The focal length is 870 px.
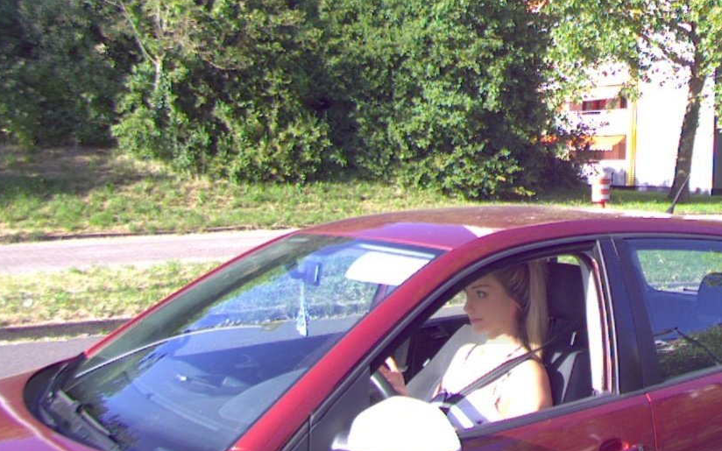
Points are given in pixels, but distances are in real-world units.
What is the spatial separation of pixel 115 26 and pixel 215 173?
4.08 meters

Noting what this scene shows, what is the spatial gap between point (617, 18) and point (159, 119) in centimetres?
1139

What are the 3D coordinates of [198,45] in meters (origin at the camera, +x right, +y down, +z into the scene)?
(-3.57, -3.94, 20.60)

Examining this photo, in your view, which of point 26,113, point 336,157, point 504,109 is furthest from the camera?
point 504,109

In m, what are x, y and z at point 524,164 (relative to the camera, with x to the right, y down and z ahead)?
(4.45, -1.60, 23.26)

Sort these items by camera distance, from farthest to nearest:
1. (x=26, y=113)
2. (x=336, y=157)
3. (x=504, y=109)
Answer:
(x=504, y=109) > (x=336, y=157) > (x=26, y=113)

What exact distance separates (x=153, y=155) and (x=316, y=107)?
463cm

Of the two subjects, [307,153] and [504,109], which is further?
[504,109]

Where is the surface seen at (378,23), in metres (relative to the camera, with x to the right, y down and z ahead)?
(0.50, -5.11, 22.99)

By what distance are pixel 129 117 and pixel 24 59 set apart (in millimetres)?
2818

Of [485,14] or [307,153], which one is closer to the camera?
[307,153]

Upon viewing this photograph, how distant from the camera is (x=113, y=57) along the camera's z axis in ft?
70.3

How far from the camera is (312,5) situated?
2304 cm

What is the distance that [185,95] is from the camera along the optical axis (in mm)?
20907

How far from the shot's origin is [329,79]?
877 inches

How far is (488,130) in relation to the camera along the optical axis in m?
23.1

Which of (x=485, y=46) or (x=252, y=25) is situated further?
(x=485, y=46)

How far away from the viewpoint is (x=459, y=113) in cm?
2166

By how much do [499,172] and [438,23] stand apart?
4.01 metres

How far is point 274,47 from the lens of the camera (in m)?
21.3

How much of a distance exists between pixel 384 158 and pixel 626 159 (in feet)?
91.6

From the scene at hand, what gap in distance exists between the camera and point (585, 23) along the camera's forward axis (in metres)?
21.3

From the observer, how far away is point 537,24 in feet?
91.5
